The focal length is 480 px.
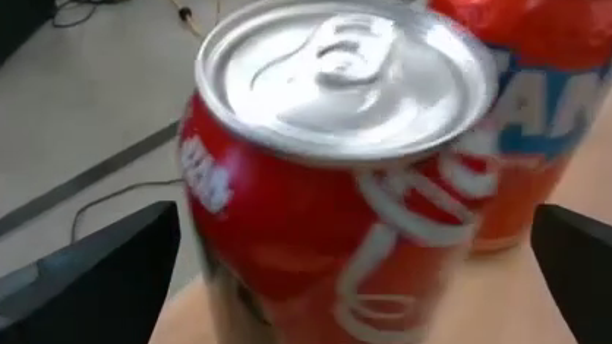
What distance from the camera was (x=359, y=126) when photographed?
0.071 meters

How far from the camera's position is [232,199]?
0.079 m

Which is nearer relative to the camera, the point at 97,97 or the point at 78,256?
the point at 78,256

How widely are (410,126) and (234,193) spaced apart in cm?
3.0

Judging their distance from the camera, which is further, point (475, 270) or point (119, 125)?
point (119, 125)

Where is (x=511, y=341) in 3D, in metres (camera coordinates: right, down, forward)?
(0.074, 0.061, 0.172)

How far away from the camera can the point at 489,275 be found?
19.0cm

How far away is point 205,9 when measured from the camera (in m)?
2.379

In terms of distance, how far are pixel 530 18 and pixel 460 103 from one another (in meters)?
0.067

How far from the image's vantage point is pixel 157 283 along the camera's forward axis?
96 mm

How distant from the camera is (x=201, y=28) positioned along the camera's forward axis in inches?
88.62

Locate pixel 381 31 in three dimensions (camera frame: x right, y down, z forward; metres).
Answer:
(0.014, -0.026, 0.085)

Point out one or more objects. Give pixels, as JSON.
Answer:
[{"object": "red can", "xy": [340, 167]}]

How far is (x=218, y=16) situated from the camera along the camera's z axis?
233.6cm

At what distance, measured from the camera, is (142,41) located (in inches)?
84.76

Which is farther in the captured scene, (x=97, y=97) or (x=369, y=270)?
(x=97, y=97)

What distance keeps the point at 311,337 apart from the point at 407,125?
0.047 m

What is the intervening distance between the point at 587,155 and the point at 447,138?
21.3cm
